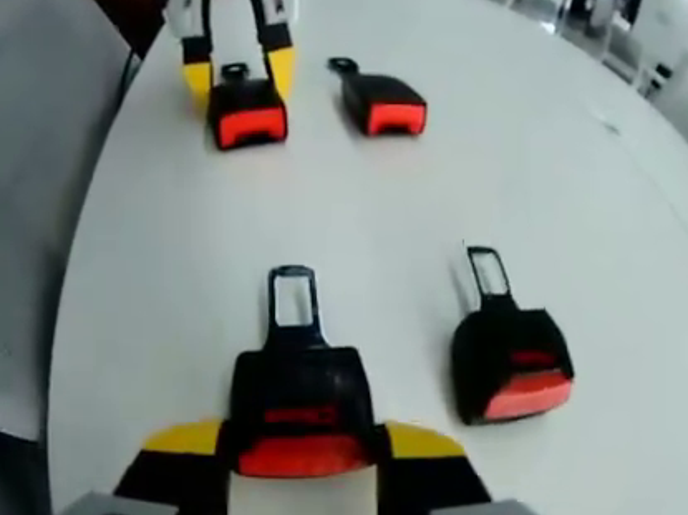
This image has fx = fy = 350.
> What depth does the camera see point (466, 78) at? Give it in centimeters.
35.7 centimetres
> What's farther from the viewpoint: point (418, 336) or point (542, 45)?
point (542, 45)
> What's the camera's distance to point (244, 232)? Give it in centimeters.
17.9 centimetres
